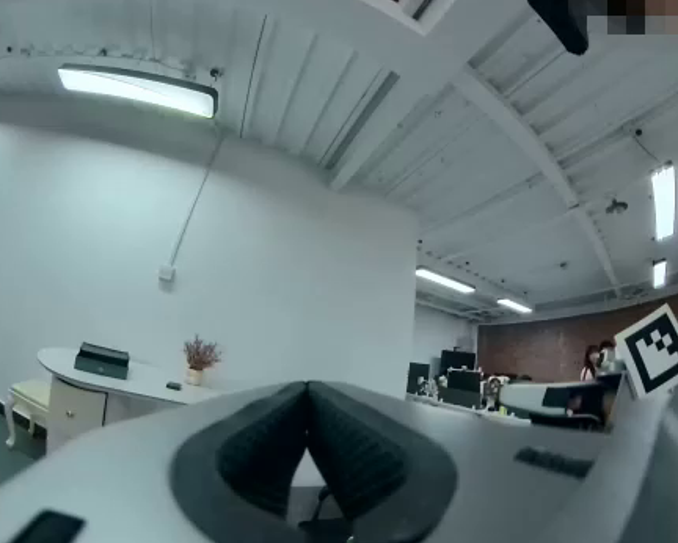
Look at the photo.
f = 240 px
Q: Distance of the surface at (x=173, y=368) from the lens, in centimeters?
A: 114.4 centimeters
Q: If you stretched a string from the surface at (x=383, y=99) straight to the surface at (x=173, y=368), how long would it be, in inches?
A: 84.1 inches
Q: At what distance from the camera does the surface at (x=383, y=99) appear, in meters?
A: 1.337 meters
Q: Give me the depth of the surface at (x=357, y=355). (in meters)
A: 1.724 meters
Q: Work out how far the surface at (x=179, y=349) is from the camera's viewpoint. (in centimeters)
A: 118.9 centimeters
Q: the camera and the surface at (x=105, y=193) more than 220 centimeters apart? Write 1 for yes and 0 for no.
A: 0
